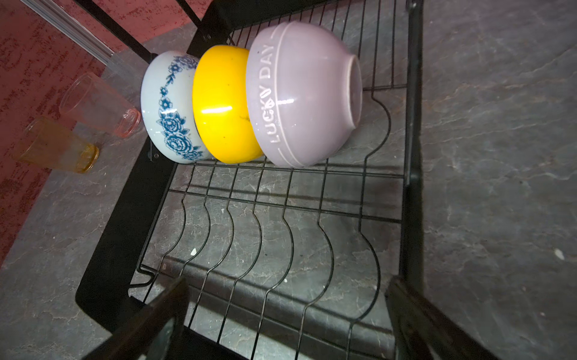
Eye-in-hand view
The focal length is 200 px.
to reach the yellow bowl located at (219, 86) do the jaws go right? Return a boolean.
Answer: false
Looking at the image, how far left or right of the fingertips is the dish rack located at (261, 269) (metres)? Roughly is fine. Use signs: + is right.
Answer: -0.02
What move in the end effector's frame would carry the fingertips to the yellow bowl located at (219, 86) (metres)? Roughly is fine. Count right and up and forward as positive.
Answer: (-0.05, 0.07, 0.12)
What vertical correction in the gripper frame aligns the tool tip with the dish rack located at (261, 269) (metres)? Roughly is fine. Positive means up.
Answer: -0.09
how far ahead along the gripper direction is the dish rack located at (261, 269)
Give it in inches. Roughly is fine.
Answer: 3
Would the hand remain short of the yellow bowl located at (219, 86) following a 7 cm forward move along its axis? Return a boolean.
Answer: true
